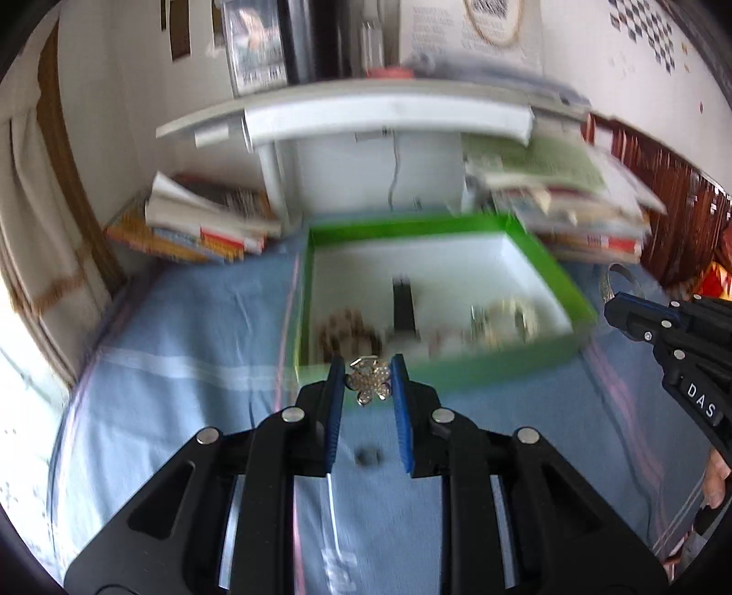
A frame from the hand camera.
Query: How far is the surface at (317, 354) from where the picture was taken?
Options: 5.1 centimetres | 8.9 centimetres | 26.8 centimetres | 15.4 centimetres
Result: 26.8 centimetres
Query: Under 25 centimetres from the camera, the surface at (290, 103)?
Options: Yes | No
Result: Yes
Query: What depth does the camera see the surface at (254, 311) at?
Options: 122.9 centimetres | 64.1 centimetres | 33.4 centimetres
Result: 33.4 centimetres
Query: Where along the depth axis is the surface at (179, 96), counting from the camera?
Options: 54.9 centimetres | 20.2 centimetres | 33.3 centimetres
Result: 33.3 centimetres
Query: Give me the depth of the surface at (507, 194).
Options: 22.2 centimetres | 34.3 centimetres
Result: 34.3 centimetres
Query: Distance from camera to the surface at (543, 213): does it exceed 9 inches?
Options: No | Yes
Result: Yes
